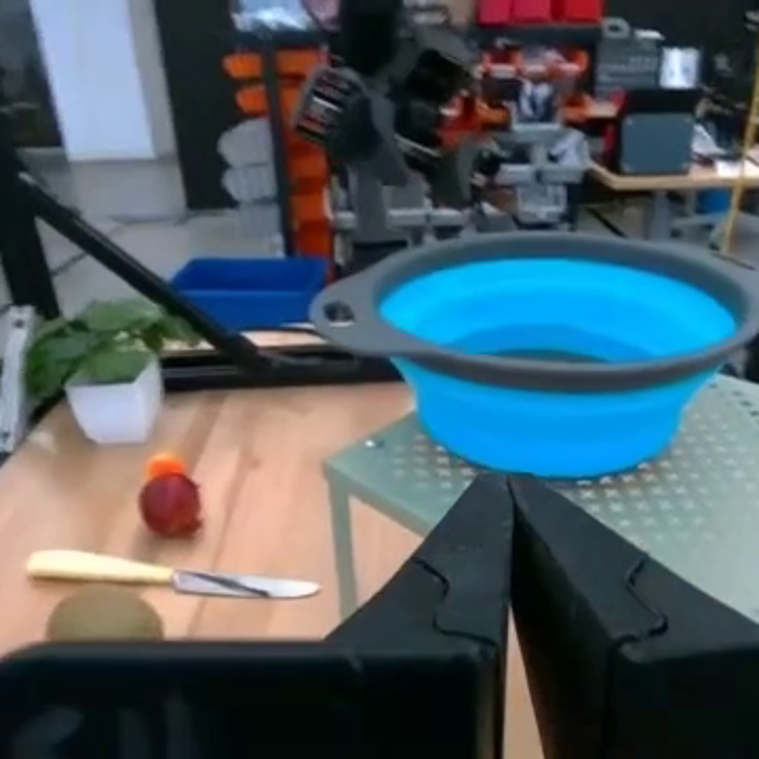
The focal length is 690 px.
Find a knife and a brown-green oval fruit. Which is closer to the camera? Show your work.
Knife: pixel (55, 566), depth: about 49.0 cm
Brown-green oval fruit: pixel (102, 612), depth: about 40.6 cm
Depths: 40.6 < 49.0
Closer: brown-green oval fruit
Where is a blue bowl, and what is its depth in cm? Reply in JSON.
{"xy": [555, 336], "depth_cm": 43.4}
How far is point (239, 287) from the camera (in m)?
2.55
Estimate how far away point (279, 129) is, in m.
2.54
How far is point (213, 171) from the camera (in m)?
4.34
